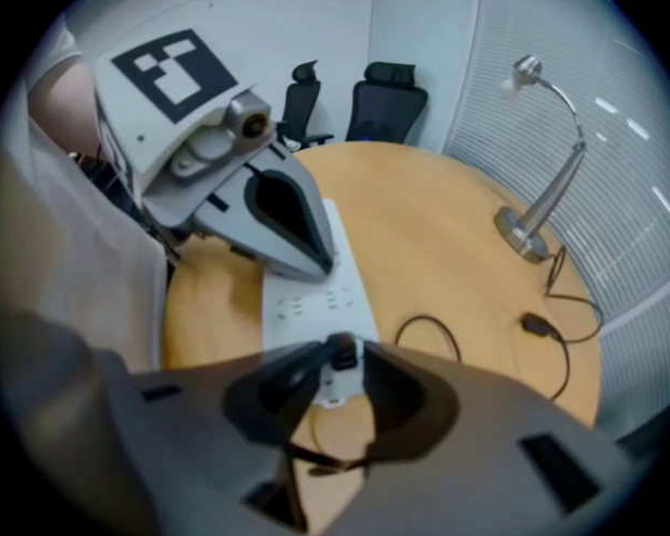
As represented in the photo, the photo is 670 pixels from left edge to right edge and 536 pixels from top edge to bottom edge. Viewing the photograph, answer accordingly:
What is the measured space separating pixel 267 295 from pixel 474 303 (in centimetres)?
23.0

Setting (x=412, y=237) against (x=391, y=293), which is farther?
(x=412, y=237)

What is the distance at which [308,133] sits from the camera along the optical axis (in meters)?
1.456

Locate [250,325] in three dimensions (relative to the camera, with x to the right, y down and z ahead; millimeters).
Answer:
(-81, 55, 143)

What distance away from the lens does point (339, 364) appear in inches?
4.39

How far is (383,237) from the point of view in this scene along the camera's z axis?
21.4cm

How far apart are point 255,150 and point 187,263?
0.187 m

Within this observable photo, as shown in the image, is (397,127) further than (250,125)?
Yes

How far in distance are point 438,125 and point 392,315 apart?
1.098 m

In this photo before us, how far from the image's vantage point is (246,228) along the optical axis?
9.3 cm

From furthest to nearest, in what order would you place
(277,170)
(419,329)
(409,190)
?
(409,190), (419,329), (277,170)

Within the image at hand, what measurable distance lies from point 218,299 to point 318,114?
1.995 metres

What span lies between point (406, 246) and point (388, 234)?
30mm

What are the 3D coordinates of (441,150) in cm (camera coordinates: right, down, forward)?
(58.4, -64.9, 68.1)

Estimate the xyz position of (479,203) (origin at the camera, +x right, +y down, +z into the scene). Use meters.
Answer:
(0.349, -0.154, 0.300)

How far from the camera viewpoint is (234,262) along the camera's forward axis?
0.184m

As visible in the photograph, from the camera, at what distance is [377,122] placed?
2.677 feet

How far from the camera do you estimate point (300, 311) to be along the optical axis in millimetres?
129

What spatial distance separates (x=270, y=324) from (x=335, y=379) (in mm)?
65

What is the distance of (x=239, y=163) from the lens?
0.287 feet

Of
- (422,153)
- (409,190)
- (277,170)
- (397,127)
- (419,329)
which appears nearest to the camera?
(277,170)

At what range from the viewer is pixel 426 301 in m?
0.161

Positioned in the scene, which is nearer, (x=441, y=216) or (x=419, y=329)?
(x=419, y=329)
